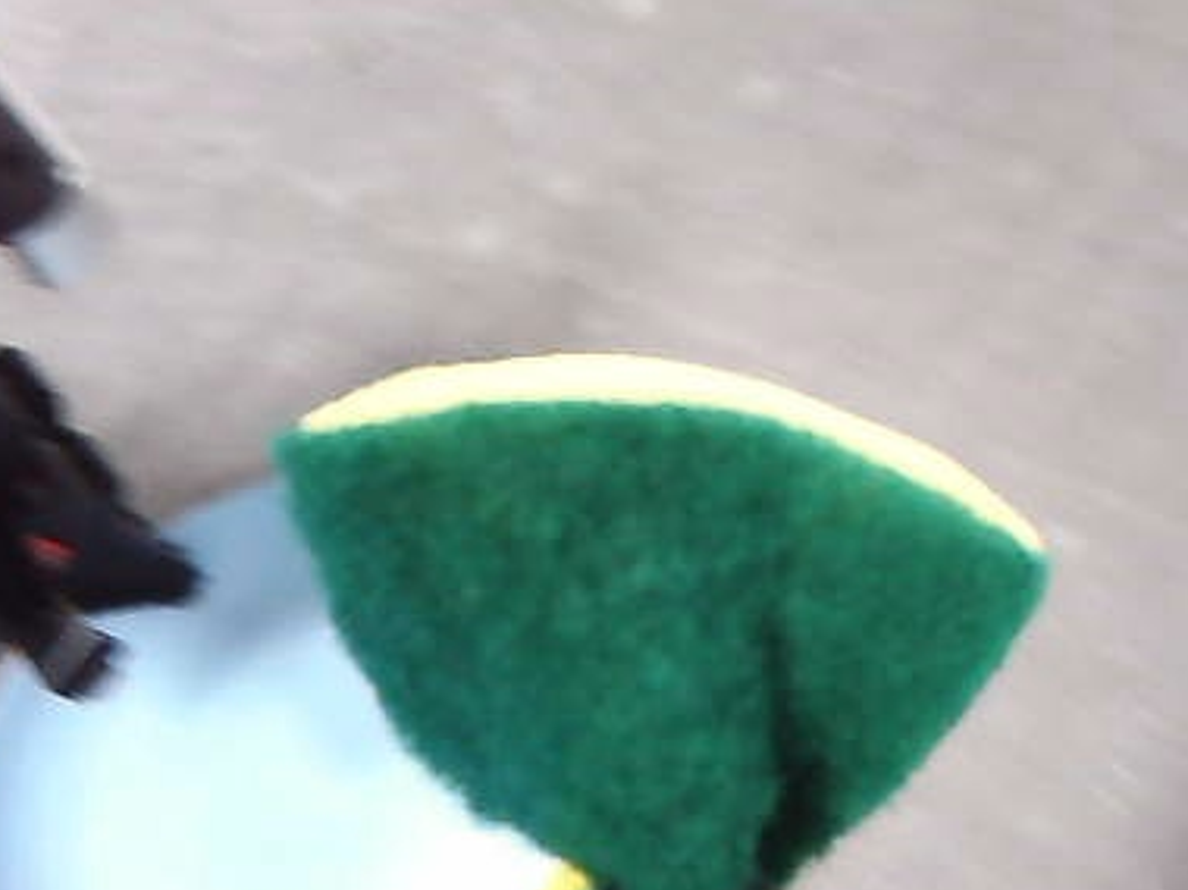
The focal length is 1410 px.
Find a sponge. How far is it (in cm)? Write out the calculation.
Position in the image: (672, 606)
Opposite edges: (394, 378), (898, 782)
Apparent size = √((898 − 394)² + (782 − 378)²) = 646 px
Real size ≈ 5.7 cm
Distance = focal length × real size ÷ apparent size = 1410 × 5.7 ÷ 646 = 12.4 cm
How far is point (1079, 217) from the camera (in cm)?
50.3
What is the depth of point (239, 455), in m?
0.498
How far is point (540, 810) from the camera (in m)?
0.121
